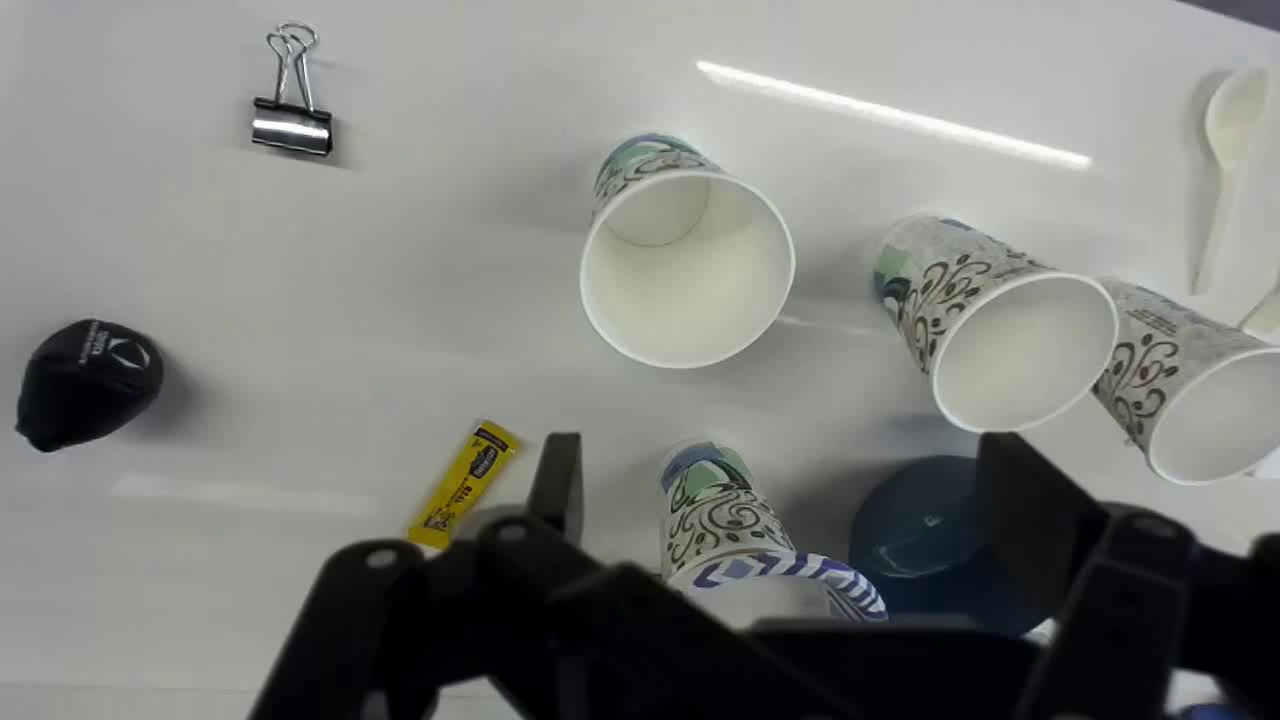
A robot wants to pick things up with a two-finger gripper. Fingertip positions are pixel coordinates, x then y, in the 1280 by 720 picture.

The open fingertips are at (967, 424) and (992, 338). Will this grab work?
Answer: Yes

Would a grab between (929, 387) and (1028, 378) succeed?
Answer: No

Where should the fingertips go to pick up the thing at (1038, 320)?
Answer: [[919, 395], [995, 236]]

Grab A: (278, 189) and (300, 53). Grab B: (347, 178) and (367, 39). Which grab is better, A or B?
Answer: A

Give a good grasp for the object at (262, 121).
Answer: [[294, 170], [298, 81]]

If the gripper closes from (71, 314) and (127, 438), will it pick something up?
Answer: Yes

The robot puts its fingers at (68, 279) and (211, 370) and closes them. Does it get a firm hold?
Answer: No

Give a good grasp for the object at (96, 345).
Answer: [[18, 336], [161, 420]]

